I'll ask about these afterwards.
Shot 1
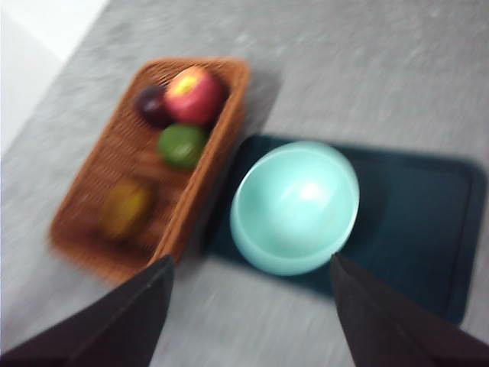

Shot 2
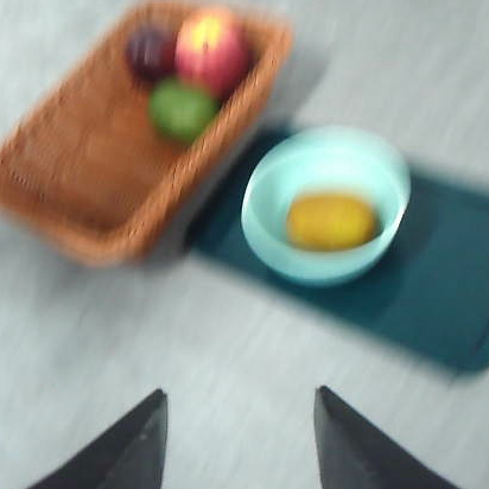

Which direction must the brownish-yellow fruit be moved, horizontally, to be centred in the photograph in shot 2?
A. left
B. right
A.

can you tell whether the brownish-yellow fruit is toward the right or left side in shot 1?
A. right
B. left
B.

